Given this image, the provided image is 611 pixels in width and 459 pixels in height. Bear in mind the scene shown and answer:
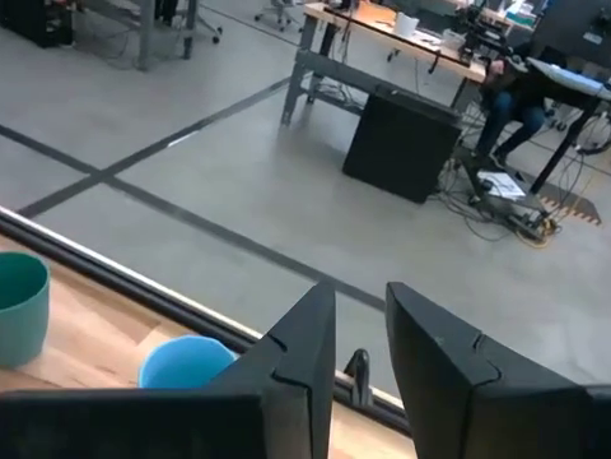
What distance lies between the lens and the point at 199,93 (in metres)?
3.15

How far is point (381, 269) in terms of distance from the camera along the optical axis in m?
2.07

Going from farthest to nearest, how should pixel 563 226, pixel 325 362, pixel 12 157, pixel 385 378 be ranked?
pixel 563 226 > pixel 12 157 > pixel 385 378 > pixel 325 362

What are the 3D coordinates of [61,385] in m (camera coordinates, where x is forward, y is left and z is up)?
(0.439, 0.248, -0.159)

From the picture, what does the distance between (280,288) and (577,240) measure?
7.628 feet

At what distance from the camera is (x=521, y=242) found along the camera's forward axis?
263.9cm

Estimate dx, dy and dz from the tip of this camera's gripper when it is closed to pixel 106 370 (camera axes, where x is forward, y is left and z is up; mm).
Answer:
(354, 232, -134)

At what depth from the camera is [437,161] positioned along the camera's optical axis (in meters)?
2.47

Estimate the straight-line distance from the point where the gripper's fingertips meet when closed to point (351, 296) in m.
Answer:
1.79

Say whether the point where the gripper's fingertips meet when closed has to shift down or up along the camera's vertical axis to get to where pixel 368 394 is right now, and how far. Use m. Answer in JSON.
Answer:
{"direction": "down", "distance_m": 0.175}

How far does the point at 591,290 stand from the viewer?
2.38m

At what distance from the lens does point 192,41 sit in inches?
147.41

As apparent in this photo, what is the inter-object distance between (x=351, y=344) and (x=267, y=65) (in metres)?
3.20

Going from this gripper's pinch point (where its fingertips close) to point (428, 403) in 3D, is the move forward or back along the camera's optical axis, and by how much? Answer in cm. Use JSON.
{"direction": "back", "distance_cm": 3.0}

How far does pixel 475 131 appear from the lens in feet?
10.69

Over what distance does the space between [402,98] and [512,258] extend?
3.859ft

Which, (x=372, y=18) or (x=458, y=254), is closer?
(x=458, y=254)

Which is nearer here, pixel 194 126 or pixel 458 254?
pixel 458 254

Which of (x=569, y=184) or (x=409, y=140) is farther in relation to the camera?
(x=569, y=184)

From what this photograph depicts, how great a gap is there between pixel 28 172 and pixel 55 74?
3.896ft

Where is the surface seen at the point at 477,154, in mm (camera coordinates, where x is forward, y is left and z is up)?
(3027, -1292, 557)

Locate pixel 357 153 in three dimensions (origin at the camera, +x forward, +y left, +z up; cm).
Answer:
(264.5, -33.3, 48.4)

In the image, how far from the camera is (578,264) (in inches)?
102.36

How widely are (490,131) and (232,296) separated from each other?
222.7 cm

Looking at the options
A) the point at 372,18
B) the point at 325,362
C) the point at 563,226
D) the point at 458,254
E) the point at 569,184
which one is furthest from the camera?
the point at 569,184

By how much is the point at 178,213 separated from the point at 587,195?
3.55 metres

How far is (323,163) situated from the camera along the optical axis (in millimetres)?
2803
